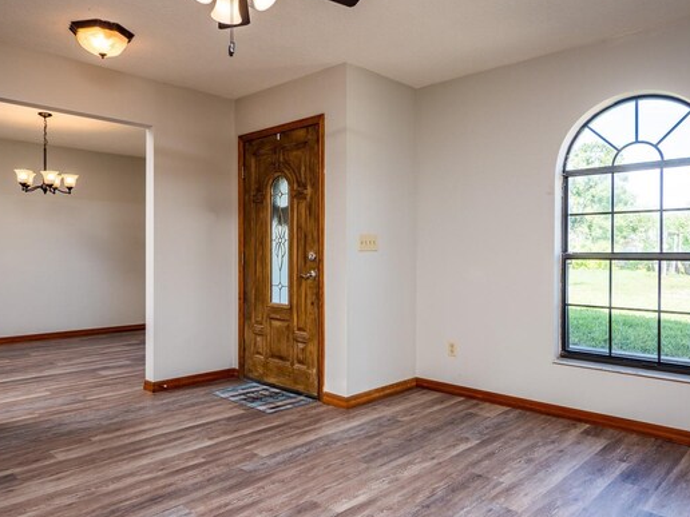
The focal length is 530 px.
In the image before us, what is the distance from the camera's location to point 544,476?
114 inches

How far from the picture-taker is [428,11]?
323 cm

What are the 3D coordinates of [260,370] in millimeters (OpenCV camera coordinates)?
(-795, 1048, 4865)

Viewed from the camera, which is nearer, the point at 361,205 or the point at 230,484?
the point at 230,484

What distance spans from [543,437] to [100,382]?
379 cm

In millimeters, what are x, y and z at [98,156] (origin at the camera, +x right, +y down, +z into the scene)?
(-3696, -1520, 7722)

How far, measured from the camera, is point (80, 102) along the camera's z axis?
4.03 m

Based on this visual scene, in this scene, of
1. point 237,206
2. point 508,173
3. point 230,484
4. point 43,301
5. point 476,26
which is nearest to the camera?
point 230,484

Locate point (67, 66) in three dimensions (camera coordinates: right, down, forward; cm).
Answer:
(-213, -148, 396)

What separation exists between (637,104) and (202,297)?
3.80 meters

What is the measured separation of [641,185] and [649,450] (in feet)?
5.71

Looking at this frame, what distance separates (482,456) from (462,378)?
4.45 ft

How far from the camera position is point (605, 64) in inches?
147

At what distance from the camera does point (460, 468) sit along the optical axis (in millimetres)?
2974

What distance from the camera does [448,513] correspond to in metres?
2.45

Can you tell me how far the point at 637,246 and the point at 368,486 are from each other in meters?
2.48

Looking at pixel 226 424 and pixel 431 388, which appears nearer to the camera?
pixel 226 424

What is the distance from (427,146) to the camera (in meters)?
4.73

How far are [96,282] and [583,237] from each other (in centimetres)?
664

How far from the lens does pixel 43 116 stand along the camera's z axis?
18.7 feet

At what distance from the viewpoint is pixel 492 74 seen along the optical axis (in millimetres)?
4305

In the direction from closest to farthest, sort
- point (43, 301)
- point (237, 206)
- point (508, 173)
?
point (508, 173) < point (237, 206) < point (43, 301)
